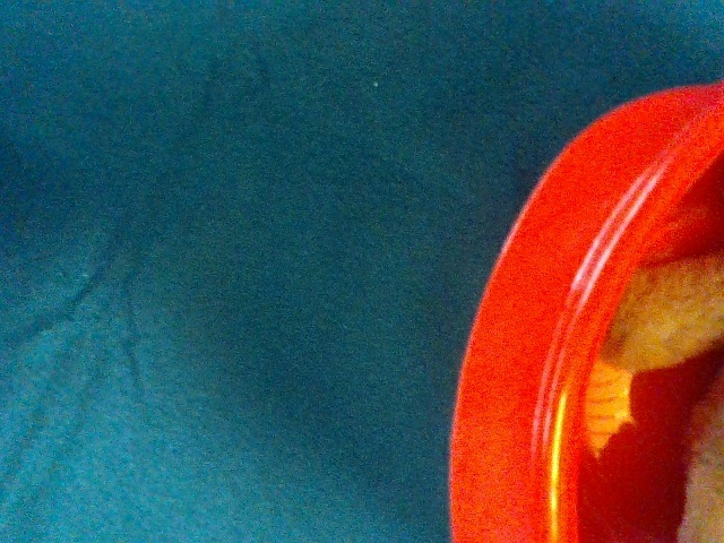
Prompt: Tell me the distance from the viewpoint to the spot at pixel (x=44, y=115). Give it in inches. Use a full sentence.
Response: In this image, the depth of the spot at pixel (x=44, y=115) is roughly 8.4 in.

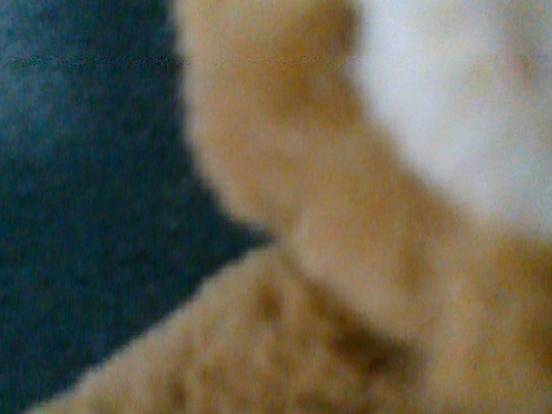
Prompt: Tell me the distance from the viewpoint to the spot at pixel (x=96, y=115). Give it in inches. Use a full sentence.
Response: In this image, the depth of the spot at pixel (x=96, y=115) is roughly 2.1 in.

